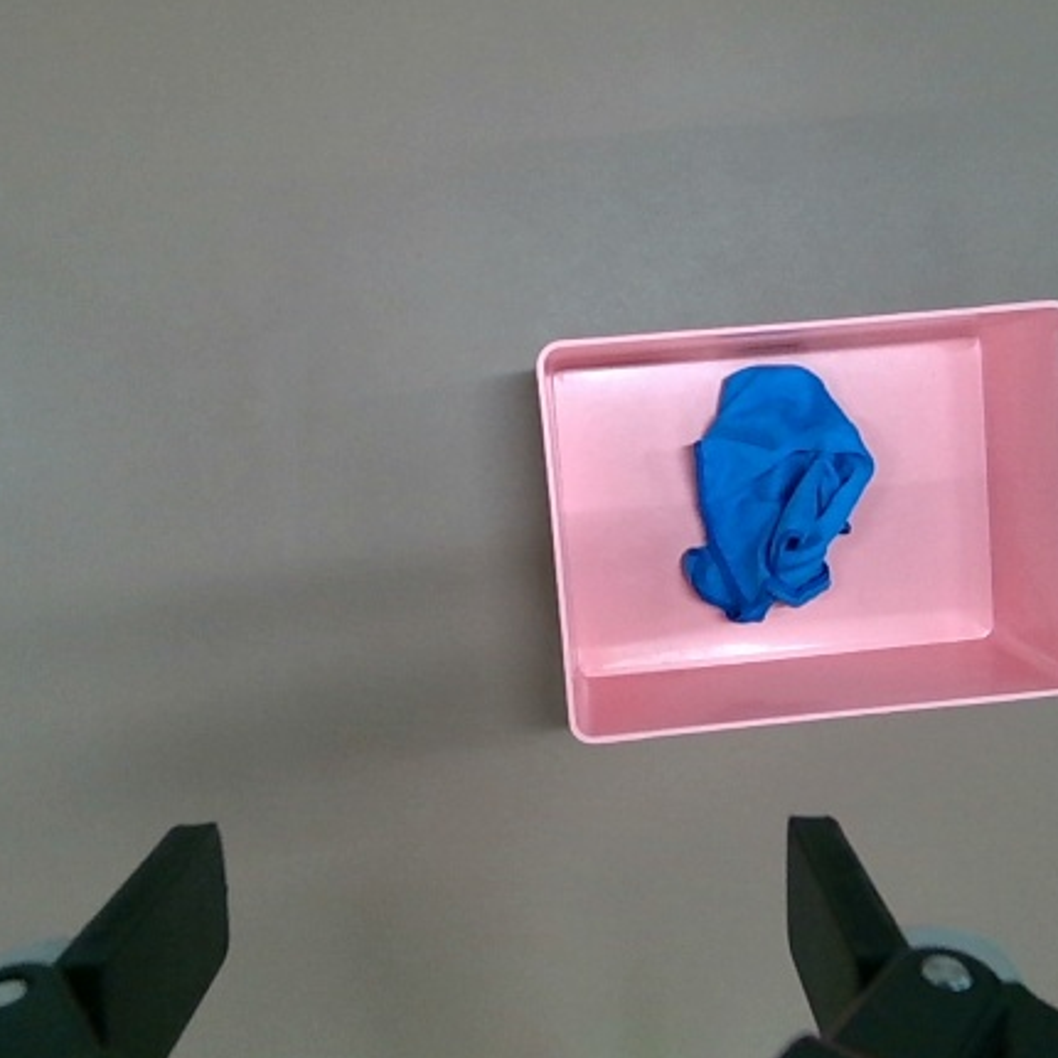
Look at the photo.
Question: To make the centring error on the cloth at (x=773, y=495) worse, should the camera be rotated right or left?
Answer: left

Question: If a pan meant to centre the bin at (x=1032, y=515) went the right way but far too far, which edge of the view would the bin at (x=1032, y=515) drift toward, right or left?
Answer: left

